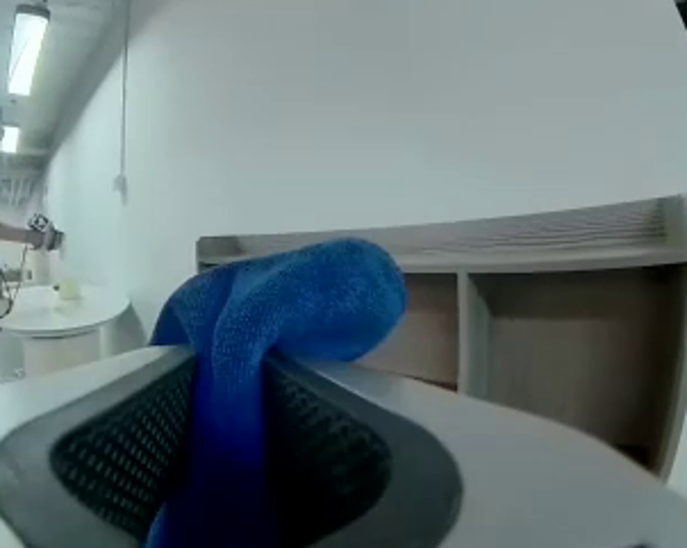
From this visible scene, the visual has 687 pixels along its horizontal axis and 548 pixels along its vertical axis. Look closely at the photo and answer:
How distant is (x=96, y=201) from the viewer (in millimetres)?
1808

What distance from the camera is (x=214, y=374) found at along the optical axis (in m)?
0.102

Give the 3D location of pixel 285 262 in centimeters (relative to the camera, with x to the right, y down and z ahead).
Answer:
(-2.0, -0.4, 11.8)

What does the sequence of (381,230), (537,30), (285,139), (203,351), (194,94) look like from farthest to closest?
(194,94), (285,139), (381,230), (537,30), (203,351)

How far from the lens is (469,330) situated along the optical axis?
45.2 centimetres

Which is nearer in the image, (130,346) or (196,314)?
(196,314)

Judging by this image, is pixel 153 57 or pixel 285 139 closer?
pixel 285 139

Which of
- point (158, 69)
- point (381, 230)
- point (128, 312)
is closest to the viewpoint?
point (381, 230)

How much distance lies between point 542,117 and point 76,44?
3023 millimetres

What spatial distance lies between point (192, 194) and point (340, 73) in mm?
669

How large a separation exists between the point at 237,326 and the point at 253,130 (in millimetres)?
845

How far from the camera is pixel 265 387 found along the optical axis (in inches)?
4.25

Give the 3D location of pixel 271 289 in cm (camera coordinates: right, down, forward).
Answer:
(-2.3, 0.6, 11.0)

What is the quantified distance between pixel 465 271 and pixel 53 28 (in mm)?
2909

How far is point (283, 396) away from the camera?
103mm

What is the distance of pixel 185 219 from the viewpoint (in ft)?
3.584

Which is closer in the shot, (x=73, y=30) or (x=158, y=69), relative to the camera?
(x=158, y=69)

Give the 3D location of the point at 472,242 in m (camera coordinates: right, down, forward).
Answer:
(0.198, -0.044, 0.540)

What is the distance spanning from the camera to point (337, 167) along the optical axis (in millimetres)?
688

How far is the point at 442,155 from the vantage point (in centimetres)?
56.1

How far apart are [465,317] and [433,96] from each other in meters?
0.363

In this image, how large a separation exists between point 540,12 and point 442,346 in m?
0.546

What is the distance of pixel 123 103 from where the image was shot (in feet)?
4.694
